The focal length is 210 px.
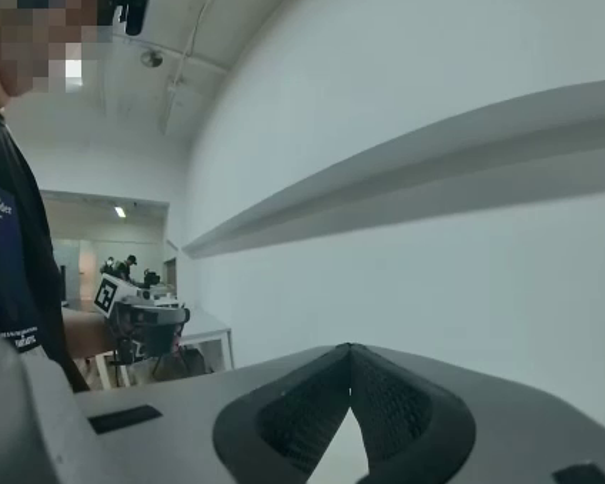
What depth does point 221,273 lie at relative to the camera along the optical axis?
1.942 meters

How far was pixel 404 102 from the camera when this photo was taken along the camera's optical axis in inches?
16.38

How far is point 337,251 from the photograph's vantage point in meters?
0.800

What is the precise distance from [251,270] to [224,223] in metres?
0.347

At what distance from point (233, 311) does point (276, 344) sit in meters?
0.683

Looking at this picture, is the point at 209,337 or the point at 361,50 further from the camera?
the point at 209,337

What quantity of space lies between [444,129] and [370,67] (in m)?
0.319

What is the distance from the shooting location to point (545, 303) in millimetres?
270

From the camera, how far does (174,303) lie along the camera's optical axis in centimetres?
311.9

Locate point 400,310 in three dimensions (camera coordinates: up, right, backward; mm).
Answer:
(-207, 284, -574)

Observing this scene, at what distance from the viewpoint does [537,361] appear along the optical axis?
0.261 meters

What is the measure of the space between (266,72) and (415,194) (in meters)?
1.178

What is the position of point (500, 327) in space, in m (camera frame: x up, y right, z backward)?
(-0.207, 0.450, -0.347)

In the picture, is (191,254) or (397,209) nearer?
(397,209)

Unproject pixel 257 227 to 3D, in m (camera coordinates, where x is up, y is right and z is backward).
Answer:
(0.087, -0.279, -1.350)

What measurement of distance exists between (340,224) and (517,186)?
583 millimetres

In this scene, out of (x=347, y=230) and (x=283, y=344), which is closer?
(x=347, y=230)

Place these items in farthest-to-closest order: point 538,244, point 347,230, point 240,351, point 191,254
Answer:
1. point 191,254
2. point 240,351
3. point 347,230
4. point 538,244

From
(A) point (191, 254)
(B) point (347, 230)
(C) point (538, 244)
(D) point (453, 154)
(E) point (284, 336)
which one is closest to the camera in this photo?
(C) point (538, 244)

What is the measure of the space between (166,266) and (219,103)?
733.1 cm

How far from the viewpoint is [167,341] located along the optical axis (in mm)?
357

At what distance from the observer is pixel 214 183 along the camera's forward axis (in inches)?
64.58

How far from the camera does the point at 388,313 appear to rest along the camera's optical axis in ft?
1.984
